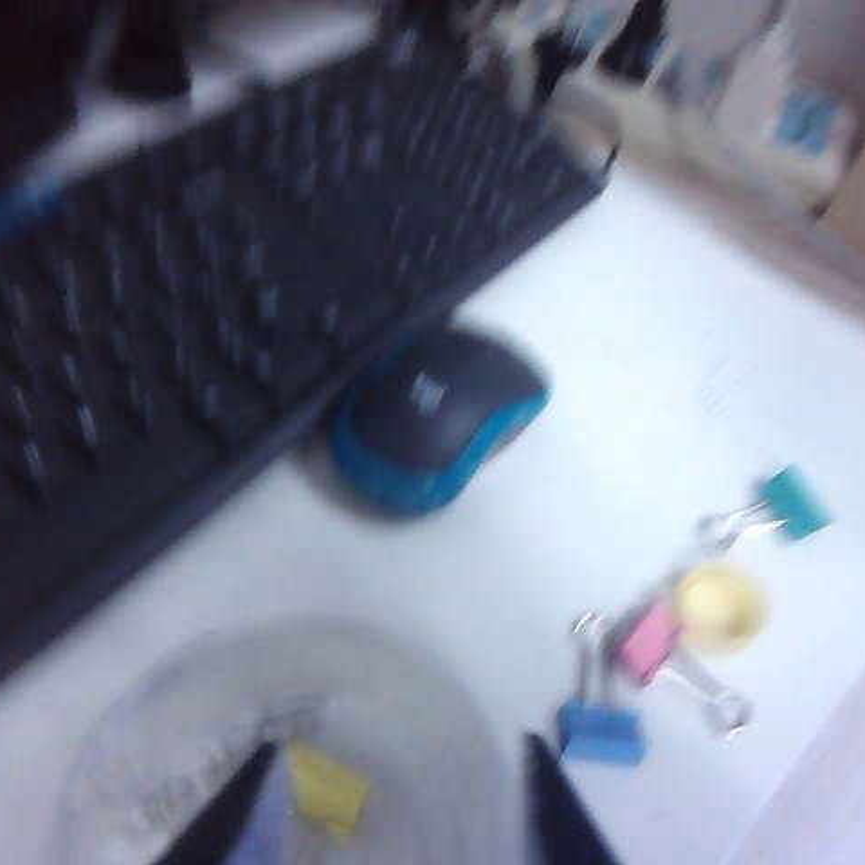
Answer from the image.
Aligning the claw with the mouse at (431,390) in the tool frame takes 1.2 centimetres left and 4.5 centimetres down.
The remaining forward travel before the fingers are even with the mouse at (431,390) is 19.2 centimetres.
